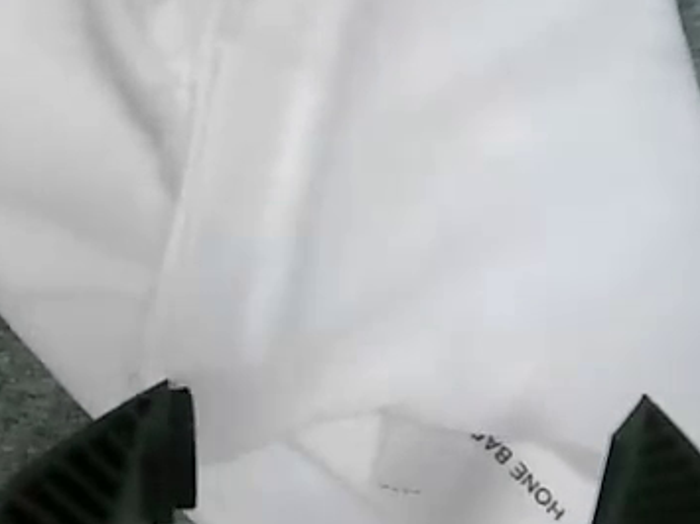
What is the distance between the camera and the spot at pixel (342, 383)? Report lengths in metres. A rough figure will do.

approx. 0.16 m

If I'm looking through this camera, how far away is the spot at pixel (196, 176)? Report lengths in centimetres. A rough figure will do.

approx. 15 cm

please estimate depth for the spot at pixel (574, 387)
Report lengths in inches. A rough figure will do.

approx. 7 in

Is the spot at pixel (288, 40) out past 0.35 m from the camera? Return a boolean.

false

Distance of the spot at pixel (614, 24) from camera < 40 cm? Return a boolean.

true

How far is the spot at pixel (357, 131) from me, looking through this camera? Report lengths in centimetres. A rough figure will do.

approx. 15 cm

